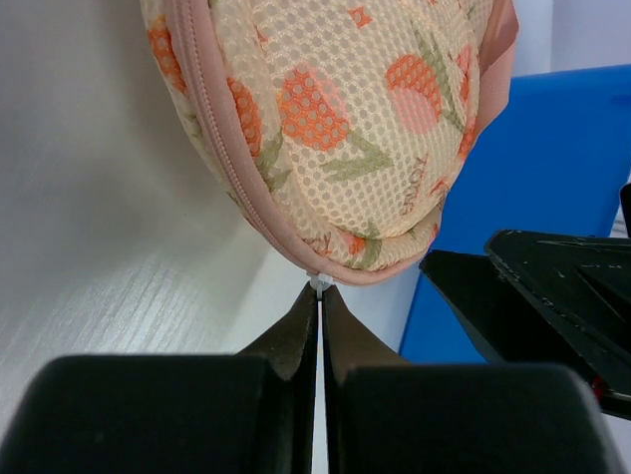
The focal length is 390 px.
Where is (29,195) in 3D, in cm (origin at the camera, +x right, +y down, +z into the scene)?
(-7.7, -1.1, 10.5)

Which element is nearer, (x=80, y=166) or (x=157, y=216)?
(x=80, y=166)

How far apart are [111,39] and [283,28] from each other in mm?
52

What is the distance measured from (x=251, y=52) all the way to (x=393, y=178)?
57mm

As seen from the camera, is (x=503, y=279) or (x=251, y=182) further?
(x=503, y=279)

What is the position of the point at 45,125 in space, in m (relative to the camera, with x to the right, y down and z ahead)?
(-0.072, -0.030, 0.104)

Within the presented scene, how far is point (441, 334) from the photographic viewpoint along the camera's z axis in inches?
12.86

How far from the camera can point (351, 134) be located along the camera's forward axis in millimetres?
111

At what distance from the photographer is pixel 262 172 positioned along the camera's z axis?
0.097m

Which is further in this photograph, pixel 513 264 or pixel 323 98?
pixel 513 264

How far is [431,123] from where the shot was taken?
127 millimetres

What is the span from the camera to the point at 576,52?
546 millimetres

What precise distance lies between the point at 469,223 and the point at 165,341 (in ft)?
0.858

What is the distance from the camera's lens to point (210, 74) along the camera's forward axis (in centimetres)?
8.4

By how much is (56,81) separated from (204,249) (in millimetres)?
75

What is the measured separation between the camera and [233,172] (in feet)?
0.307

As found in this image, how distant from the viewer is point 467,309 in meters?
0.201
